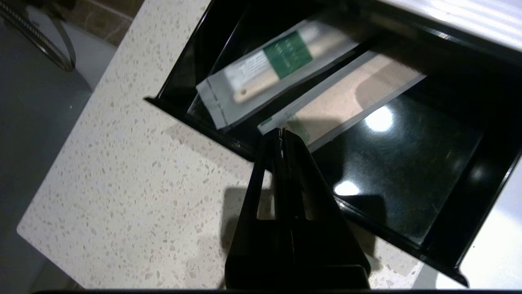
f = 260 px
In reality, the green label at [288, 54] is 2.8 centimeters wide.
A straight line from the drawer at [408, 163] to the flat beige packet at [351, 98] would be 6.2 centimeters long.
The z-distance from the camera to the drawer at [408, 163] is 18.7 centimeters.
